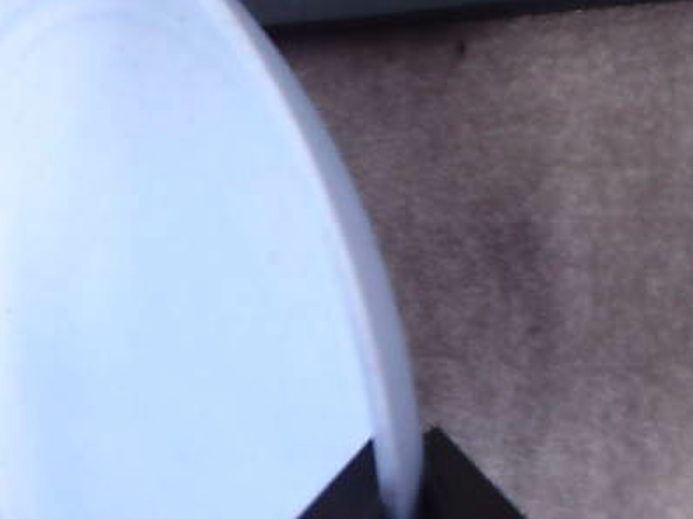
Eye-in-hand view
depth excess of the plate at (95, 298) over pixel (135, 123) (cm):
2.8
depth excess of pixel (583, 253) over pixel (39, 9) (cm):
2.5
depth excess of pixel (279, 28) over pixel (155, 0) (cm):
11.6
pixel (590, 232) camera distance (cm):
19.2
